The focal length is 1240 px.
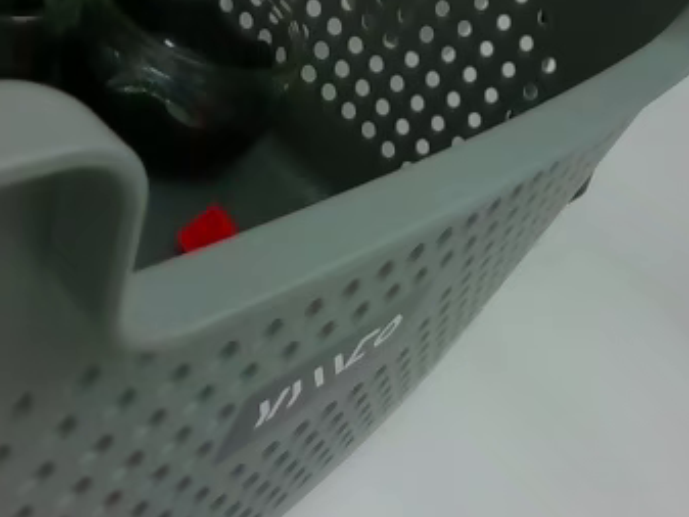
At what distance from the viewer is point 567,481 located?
40.2 centimetres

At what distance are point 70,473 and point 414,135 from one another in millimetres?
259

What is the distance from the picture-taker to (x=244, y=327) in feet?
0.58

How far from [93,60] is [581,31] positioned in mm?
148

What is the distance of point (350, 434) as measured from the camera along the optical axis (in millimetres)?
306

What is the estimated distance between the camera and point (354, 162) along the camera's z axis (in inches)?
16.95

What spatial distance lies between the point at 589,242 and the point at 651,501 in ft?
0.44

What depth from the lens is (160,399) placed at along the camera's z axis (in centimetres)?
17.5

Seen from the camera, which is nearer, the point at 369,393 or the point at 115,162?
the point at 115,162

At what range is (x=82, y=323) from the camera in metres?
0.14

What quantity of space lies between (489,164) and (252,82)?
0.686ft

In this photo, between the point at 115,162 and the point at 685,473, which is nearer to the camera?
the point at 115,162

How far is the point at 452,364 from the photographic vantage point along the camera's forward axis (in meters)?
0.42

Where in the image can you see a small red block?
(209, 227)

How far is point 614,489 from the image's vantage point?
0.41m

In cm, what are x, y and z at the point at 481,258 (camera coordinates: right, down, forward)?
(3.0, 0.0, 27.5)

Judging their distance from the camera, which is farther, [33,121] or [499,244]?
[499,244]

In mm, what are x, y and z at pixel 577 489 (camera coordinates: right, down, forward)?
(75, 74, 402)
